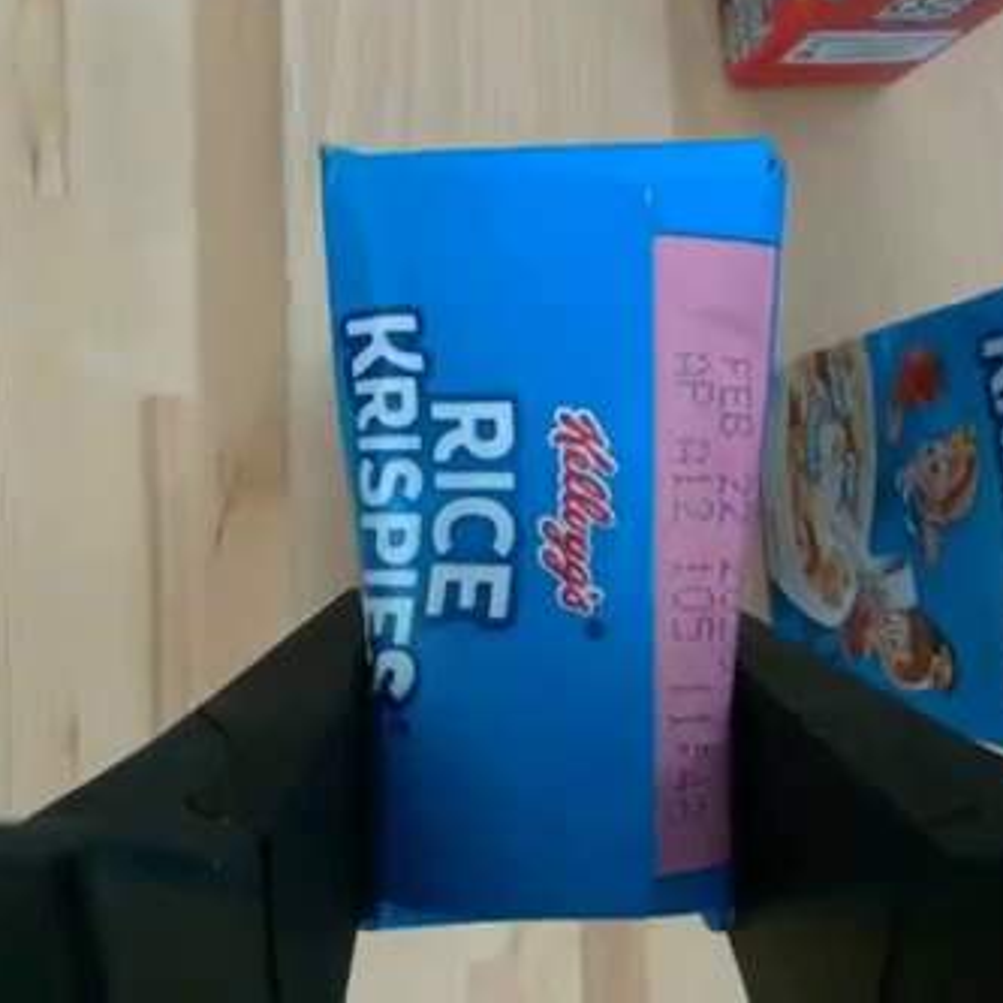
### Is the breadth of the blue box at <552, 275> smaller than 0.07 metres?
Yes.

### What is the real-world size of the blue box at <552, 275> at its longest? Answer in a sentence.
The estimated length of the blue box at <552, 275> is 0.064 metres.

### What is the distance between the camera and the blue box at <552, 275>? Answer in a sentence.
Relative to the camera, the blue box at <552, 275> sits at a depth of 0.081 metres.

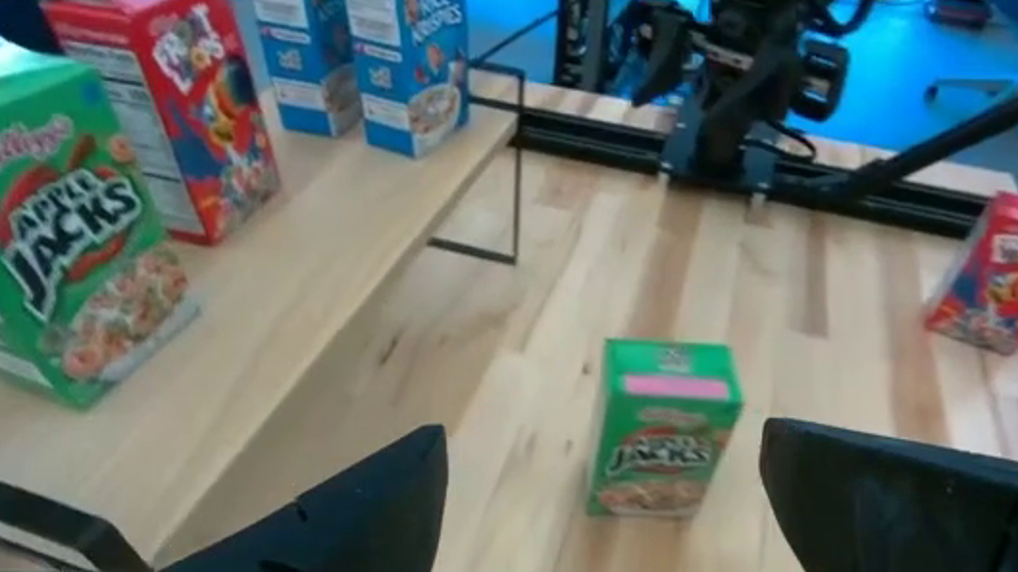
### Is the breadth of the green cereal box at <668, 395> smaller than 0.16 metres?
Yes.

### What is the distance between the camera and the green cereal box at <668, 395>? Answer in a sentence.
Relative to the camera, the green cereal box at <668, 395> sits at a depth of 0.322 metres.

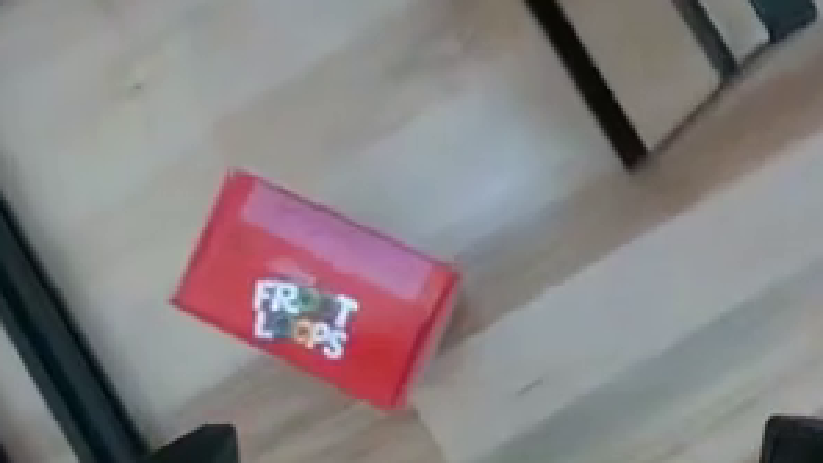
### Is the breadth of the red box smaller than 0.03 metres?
No.

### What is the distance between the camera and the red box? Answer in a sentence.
Relative to the camera, the red box sits at a depth of 0.244 metres.

